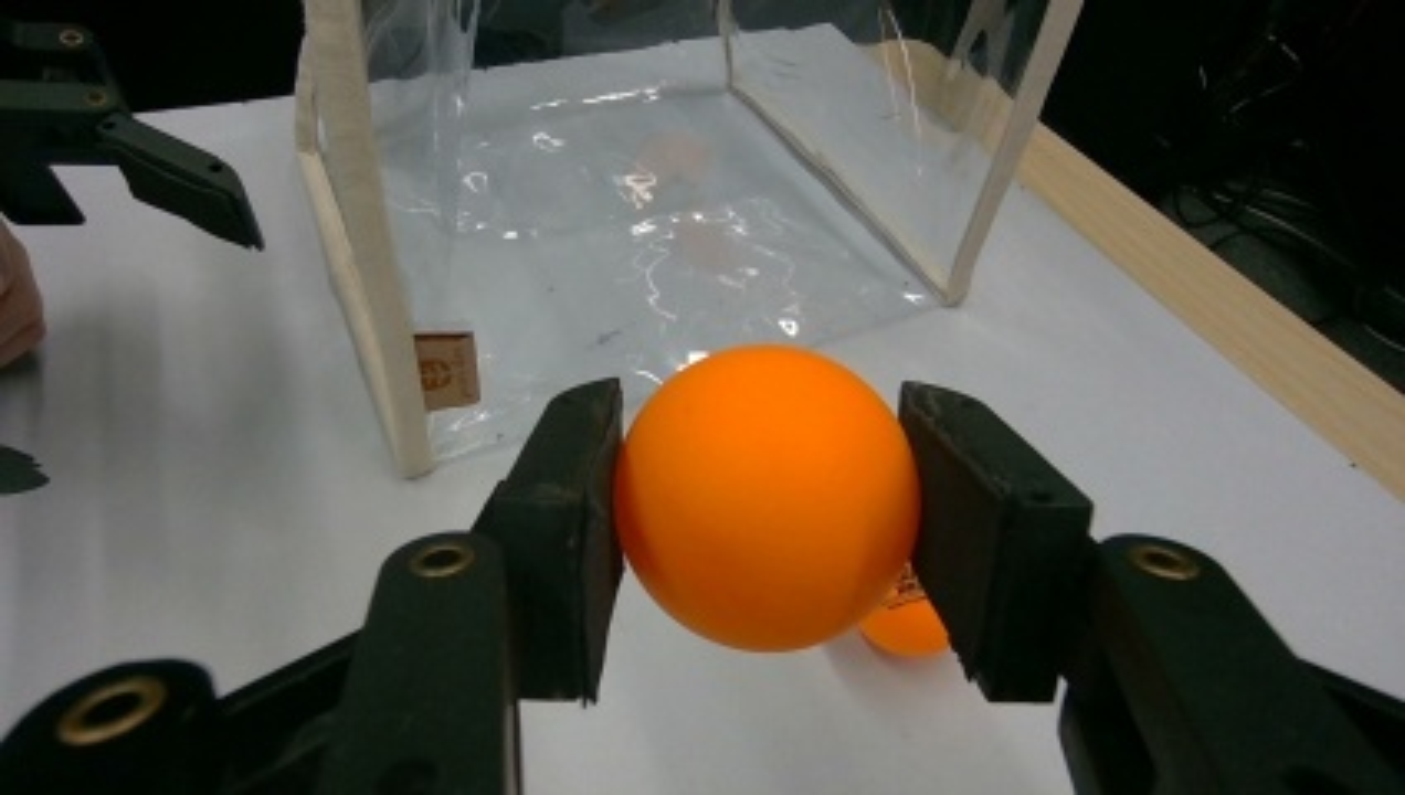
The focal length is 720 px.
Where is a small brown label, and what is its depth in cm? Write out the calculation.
Position in the image: (445, 352)
Edges: (423, 373), (475, 365)
Apparent size = √((475 − 423)² + (373 − 365)²) = 53 px
Physical size ≈ 1.6 cm
Depth = focal length × physical size / apparent size = 720 × 1.6 / 53 = 21.7 cm
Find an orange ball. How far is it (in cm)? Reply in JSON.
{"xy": [767, 505], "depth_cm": 6.9}
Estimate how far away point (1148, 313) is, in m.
0.34
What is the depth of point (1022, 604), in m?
0.07
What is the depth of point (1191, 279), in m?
0.40
